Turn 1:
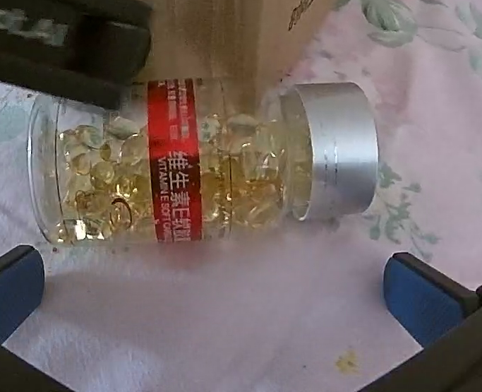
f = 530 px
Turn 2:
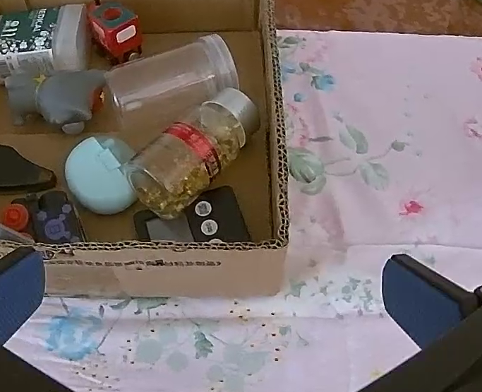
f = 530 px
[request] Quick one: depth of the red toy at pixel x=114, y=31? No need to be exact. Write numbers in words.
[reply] Three hundred eighty-one millimetres.
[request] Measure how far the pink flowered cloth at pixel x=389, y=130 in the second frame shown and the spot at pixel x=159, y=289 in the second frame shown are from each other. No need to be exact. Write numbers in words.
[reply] Two hundred nineteen millimetres.
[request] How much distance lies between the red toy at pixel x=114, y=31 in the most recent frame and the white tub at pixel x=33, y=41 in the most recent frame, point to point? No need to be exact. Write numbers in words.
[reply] Sixty-eight millimetres.
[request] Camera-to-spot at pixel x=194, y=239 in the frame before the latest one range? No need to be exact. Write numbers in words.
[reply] One hundred forty-seven millimetres.
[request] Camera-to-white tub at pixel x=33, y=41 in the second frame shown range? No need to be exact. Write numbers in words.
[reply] Three hundred seventy-nine millimetres.
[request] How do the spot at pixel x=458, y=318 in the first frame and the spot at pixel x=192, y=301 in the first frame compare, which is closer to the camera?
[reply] The spot at pixel x=458, y=318 in the first frame.
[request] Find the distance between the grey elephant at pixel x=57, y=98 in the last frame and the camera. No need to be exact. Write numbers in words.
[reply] Three hundred fifty-one millimetres.
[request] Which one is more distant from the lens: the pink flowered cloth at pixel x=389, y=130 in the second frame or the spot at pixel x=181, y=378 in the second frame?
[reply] The pink flowered cloth at pixel x=389, y=130 in the second frame.
